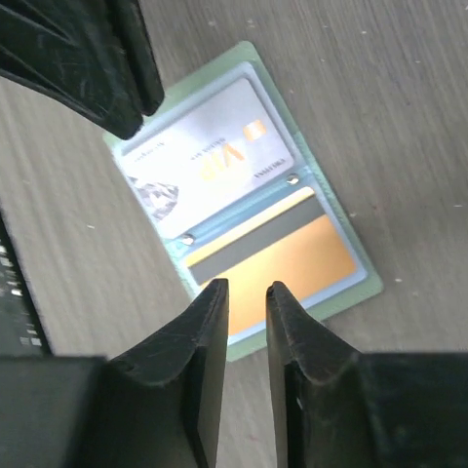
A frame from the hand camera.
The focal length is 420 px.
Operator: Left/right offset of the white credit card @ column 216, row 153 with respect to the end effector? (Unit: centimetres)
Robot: 1.7 cm to the left
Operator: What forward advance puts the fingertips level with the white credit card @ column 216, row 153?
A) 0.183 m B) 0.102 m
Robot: B
